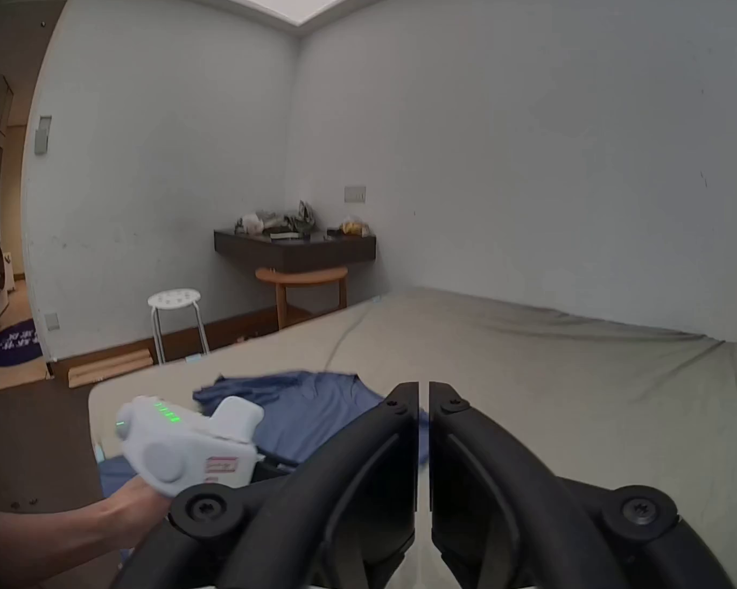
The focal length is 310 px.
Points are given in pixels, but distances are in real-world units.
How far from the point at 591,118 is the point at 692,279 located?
79.8 cm

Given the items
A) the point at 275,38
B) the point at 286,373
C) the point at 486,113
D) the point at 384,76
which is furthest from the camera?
the point at 275,38

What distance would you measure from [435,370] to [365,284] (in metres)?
1.15

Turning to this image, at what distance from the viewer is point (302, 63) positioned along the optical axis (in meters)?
1.95

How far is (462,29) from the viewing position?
1.12 meters

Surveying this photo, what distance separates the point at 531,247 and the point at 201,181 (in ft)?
6.61

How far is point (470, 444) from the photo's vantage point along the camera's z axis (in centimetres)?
7.2

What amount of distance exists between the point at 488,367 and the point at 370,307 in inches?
24.05

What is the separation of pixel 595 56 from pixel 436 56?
0.82 metres

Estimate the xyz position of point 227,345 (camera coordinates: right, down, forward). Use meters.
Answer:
(-1.049, 0.392, 2.135)

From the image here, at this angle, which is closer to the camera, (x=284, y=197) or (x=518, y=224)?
(x=518, y=224)

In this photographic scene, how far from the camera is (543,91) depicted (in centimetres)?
96.4

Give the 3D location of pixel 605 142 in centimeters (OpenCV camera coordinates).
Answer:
(93.1, -59.5, 85.4)

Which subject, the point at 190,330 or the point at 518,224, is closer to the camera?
the point at 518,224

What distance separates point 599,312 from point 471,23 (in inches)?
61.52

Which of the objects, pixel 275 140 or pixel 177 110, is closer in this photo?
pixel 177 110

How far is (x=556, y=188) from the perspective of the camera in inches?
41.14

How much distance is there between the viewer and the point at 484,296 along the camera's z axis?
1.38 m

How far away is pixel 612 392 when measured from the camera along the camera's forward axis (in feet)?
1.90

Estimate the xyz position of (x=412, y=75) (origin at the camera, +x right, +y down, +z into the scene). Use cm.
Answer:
(19.8, -119.4, 136.9)

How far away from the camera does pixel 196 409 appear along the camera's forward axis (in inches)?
23.82

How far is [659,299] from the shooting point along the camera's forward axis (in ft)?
2.76

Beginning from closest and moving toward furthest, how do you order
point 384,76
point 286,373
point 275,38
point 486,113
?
point 286,373 → point 486,113 → point 384,76 → point 275,38
